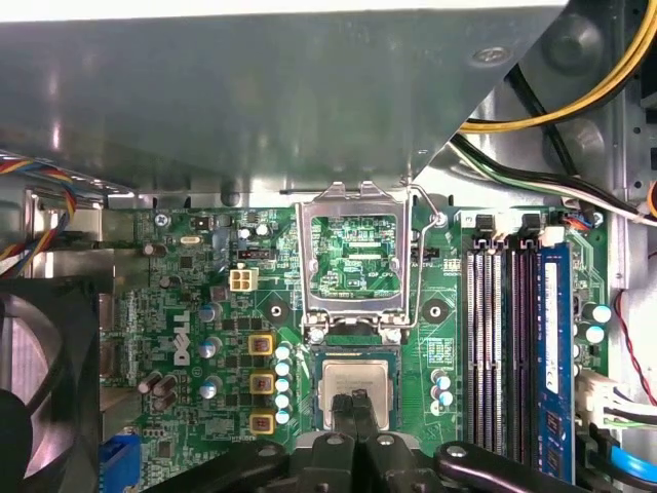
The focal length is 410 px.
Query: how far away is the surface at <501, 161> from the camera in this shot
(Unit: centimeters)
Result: 20.1 centimeters
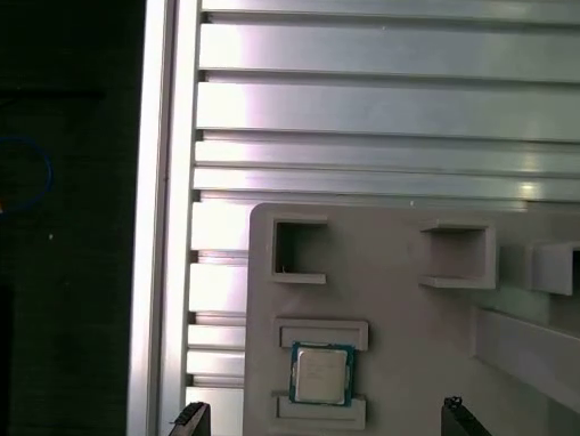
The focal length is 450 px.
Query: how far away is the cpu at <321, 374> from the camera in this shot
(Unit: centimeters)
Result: 26.7 centimeters
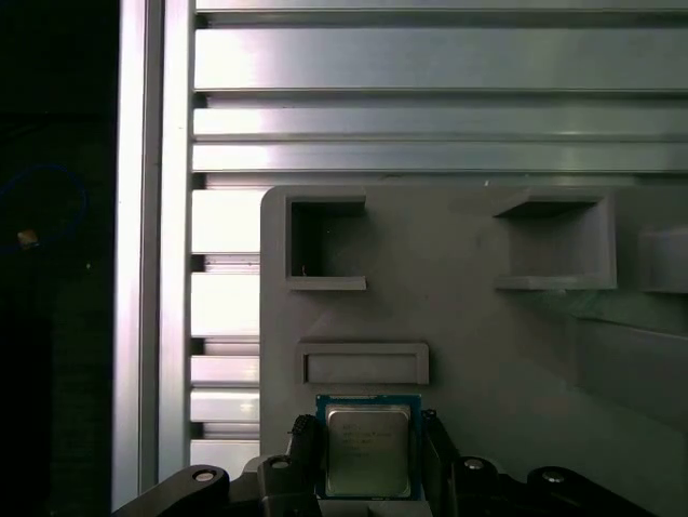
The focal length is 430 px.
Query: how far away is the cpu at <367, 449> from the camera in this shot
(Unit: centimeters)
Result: 14.2 centimeters
